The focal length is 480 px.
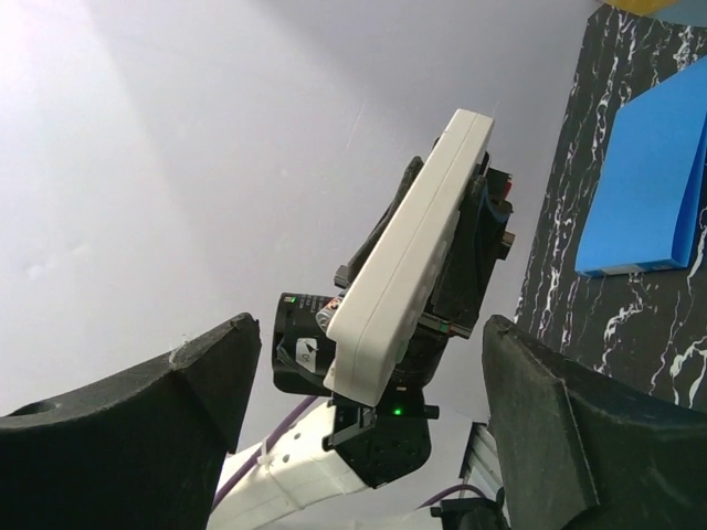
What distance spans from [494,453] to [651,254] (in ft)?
1.325

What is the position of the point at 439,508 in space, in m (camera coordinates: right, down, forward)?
(0.084, 0.239, 0.460)

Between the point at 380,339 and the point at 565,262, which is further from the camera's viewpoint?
the point at 565,262

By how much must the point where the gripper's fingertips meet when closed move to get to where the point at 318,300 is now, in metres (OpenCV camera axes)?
(-0.028, 0.006, 0.185)

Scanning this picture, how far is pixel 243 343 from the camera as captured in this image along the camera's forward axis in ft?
0.448

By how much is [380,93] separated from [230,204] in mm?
290

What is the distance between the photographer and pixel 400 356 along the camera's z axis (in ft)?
0.511

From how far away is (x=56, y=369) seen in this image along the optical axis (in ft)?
2.378

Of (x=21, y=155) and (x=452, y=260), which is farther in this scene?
(x=21, y=155)

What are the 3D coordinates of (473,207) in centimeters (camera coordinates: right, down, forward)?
(4.8, -2.3, 19.0)

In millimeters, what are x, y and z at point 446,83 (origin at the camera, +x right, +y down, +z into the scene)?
(151, -291, 759)

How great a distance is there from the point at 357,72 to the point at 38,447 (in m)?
0.763

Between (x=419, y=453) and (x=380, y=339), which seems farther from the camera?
(x=419, y=453)

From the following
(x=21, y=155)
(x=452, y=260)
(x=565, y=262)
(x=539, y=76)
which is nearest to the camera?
(x=452, y=260)

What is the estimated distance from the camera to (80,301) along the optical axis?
726mm

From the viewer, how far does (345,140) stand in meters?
0.750

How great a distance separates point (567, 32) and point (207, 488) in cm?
88.6

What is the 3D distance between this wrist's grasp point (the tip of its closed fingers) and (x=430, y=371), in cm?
19.6

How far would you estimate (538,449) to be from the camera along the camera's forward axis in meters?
0.090

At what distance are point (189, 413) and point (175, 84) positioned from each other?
73.2cm

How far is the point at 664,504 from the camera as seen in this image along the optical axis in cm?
5.3

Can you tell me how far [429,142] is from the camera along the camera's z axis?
2.493 ft

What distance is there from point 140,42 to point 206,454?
2.521 ft

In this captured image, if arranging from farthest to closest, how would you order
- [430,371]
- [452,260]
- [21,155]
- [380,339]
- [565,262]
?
[21,155] > [565,262] > [430,371] > [452,260] > [380,339]

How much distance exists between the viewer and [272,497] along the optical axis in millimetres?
393

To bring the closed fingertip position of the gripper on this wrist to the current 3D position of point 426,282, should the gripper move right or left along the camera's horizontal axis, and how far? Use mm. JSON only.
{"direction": "right", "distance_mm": 21}

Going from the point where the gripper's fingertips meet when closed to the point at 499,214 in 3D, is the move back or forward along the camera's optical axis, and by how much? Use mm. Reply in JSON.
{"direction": "forward", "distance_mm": 119}
